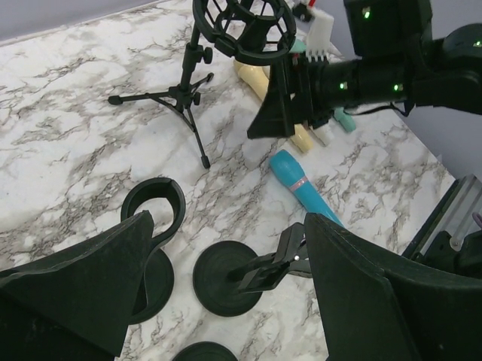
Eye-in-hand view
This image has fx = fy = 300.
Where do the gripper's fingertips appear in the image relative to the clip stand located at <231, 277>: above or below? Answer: Above.
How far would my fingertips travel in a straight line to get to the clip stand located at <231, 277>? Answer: 302 millimetres.
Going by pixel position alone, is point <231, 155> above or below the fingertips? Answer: Above.
